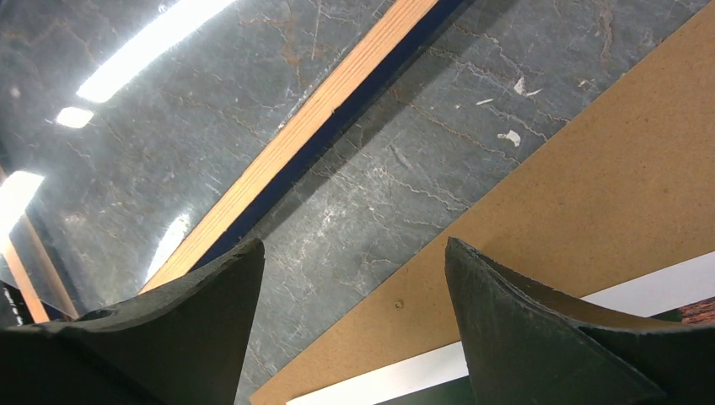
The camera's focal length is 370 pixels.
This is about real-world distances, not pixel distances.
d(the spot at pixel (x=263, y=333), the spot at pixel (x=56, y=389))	17.6 cm
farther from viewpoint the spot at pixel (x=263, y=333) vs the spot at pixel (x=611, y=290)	the spot at pixel (x=263, y=333)
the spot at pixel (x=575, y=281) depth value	16.0 cm
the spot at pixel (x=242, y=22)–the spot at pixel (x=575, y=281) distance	24.1 cm
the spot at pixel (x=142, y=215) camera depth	25.9 cm
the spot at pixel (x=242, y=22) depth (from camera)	23.6 cm
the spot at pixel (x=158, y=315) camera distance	7.3 cm
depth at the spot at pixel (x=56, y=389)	5.2 cm
